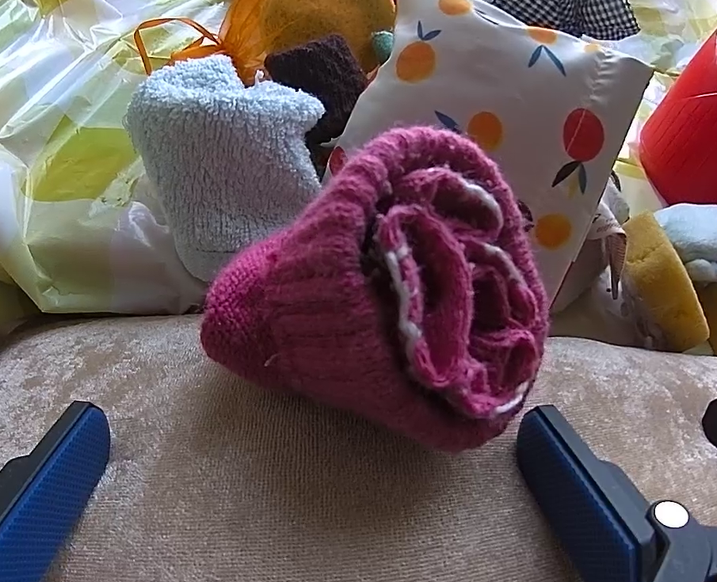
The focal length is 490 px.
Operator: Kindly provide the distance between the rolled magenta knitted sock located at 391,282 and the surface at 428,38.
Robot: 12.1 cm
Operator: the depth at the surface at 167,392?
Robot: 12.2 cm
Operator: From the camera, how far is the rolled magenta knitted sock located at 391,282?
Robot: 8.7 cm
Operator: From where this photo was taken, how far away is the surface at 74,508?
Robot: 8.4 cm
